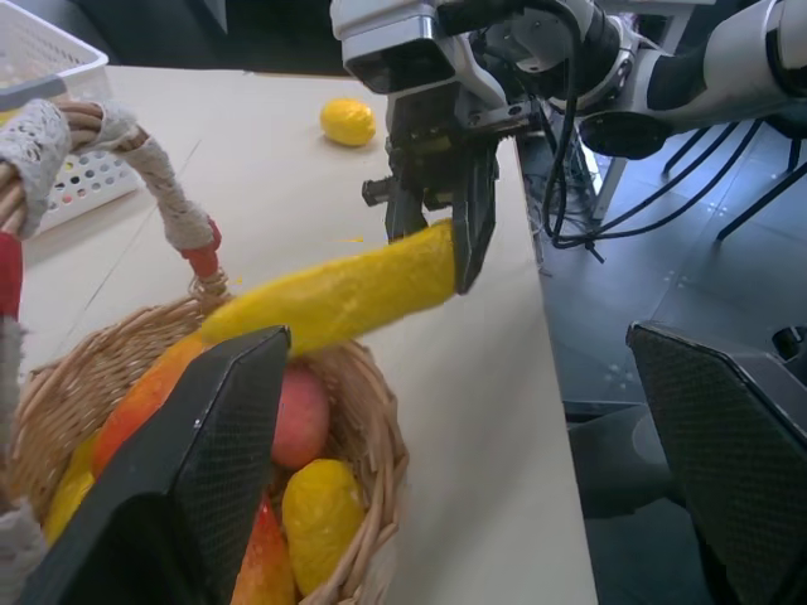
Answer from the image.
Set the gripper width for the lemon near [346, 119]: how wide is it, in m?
Probably around 0.063 m.
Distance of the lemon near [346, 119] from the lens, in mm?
The lemon near [346, 119] sits about 576 mm away.
